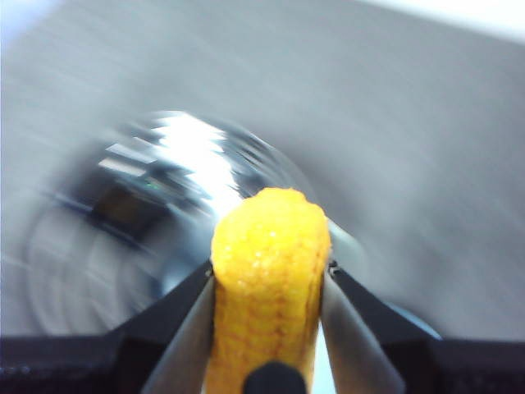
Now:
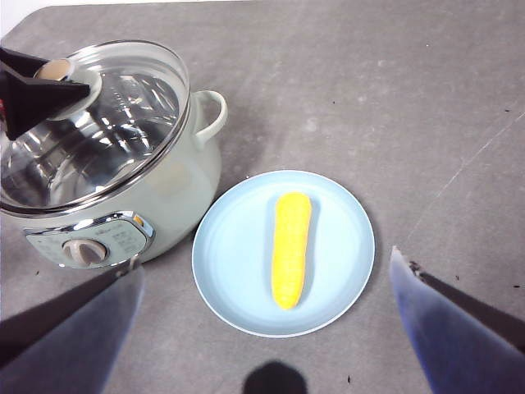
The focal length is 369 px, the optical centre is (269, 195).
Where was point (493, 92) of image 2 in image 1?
out of view
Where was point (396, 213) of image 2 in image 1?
out of view
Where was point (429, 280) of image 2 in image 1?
on the gripper
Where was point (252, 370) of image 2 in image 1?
out of view
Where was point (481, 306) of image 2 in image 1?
on the gripper
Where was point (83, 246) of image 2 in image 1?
out of view
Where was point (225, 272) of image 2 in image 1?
out of view
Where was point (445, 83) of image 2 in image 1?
out of view
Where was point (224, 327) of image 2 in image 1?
out of view
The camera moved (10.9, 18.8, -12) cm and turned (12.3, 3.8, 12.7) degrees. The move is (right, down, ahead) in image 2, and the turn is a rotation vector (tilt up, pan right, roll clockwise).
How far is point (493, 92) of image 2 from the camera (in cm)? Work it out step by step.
In image 1: out of view, so can't triangulate
Depth by eye ≈ 50.8 cm
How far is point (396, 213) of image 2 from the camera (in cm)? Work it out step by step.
In image 1: out of view, so can't triangulate
Depth by eye ≈ 42.8 cm
